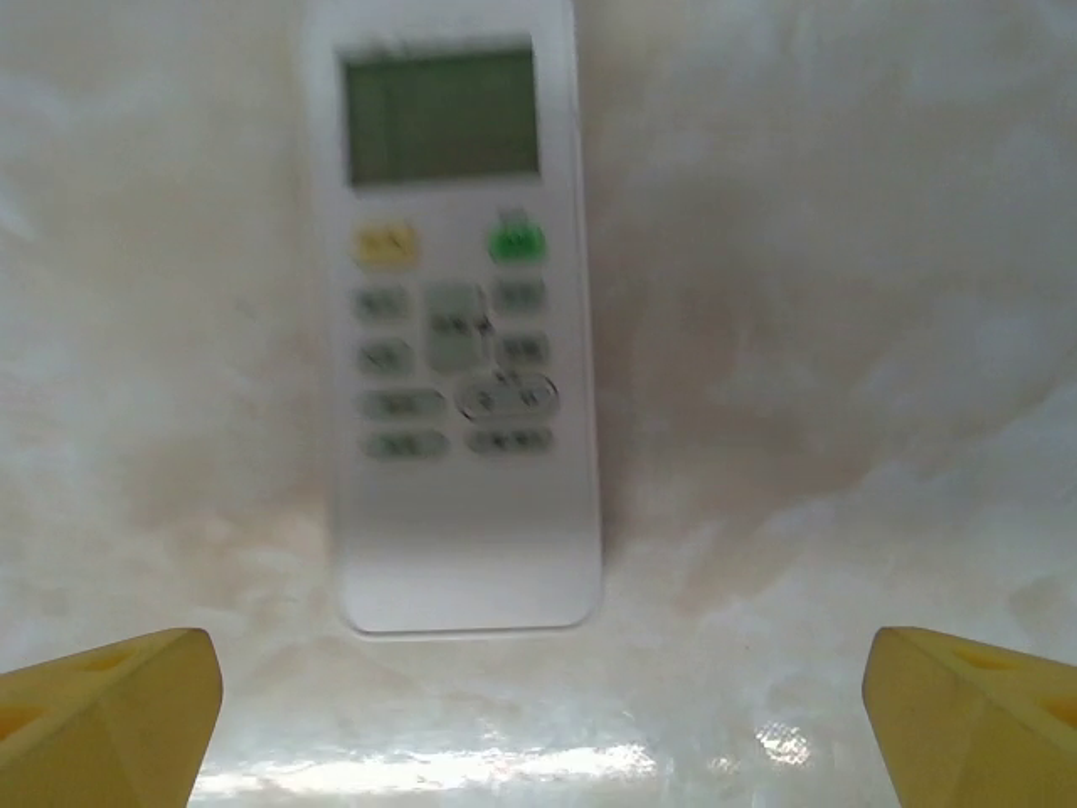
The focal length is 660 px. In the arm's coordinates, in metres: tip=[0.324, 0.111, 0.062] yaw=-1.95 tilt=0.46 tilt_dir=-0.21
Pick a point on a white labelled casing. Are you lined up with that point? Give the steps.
White labelled casing: pixel (458, 542)
Spot straight below the gripper: (561, 574)
Offset right in the image ≈ -0.022 m
Offset up in the image ≈ 0.007 m
Image right, in the arm's axes = (cos(yaw), sin(yaw)) = (cos(-1.95), sin(-1.95)) = (-0.370, -0.929)
Image up, in the arm's axes = (-sin(yaw), cos(yaw)) = (0.929, -0.370)
Move = offset right × image right + offset up × image up = -0.022 × (-0.370, -0.929) + 0.007 × (0.929, -0.370) = (0.015, 0.018) m
Goal = tip + move = (0.324, 0.111) + (0.015, 0.018) = (0.339, 0.129) m
Distance to move = √(0.015² + 0.018²) = 0.023 m
Lined up (within 0.02 m)? 0.023 ≥ 0.02, so no
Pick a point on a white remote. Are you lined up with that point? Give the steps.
White remote: pixel (446, 184)
Spot straight below the gripper: (561, 574)
Offset right in the image ≈ -0.024 m
Offset up in the image ≈ 0.084 m
Image right, in the arm's axes = (cos(yaw), sin(yaw)) = (cos(-1.95), sin(-1.95)) = (-0.370, -0.929)
Image up, in the arm's axes = (-sin(yaw), cos(yaw)) = (0.929, -0.370)
Move = offset right × image right + offset up × image up = -0.024 × (-0.370, -0.929) + 0.084 × (0.929, -0.370) = (0.087, -0.009) m
Goal = tip + move = (0.324, 0.111) + (0.087, -0.009) = (0.411, 0.102) m
Distance to move = √(0.087² + (-0.009)²) = 0.087 m
Lined up (within 0.02 m)? 0.087 ≥ 0.02, so no
